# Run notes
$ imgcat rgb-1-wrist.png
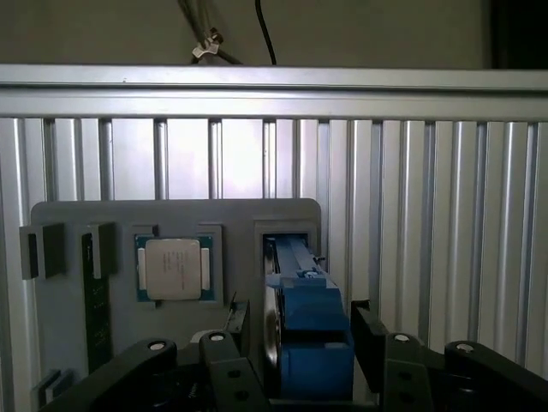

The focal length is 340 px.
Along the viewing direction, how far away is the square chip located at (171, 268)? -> about 227 mm
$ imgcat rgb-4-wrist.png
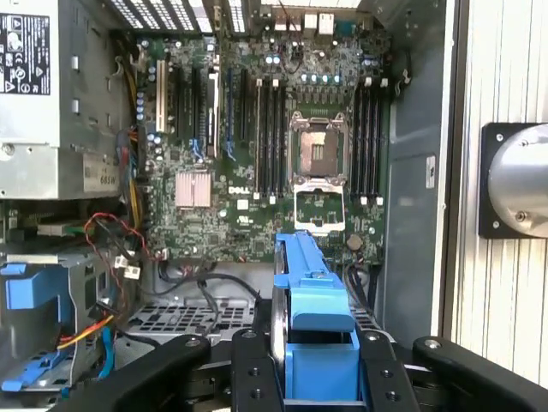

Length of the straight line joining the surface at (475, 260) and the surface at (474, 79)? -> about 252 mm
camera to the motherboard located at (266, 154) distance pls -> about 428 mm
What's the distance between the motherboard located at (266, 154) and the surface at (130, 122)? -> about 176 mm
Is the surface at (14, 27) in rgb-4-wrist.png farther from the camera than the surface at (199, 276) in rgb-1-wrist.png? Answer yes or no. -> yes
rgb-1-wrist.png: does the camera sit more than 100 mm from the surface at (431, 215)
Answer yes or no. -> yes
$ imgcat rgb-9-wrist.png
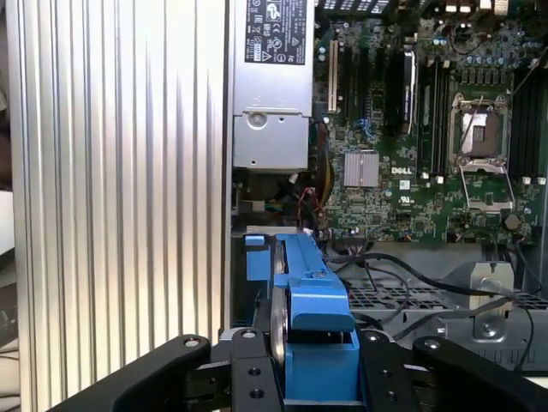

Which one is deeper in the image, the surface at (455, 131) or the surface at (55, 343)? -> the surface at (455, 131)
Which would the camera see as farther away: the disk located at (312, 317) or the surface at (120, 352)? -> the surface at (120, 352)
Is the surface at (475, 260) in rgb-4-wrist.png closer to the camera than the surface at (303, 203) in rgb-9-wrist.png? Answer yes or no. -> no
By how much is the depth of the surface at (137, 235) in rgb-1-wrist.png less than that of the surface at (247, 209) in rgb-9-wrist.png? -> 84 mm
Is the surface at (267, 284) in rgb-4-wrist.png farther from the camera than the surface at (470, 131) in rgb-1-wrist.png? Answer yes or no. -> yes
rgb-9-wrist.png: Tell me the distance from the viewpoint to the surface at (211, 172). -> about 280 mm
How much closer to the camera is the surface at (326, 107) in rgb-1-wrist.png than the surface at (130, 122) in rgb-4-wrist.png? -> 173 mm
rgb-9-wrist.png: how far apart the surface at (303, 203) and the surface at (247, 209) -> about 88 mm
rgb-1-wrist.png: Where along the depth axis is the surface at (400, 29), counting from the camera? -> about 1018 mm
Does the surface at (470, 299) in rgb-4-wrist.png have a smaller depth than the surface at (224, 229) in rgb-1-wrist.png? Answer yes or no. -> no
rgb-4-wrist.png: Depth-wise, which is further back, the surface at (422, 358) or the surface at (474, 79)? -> the surface at (474, 79)
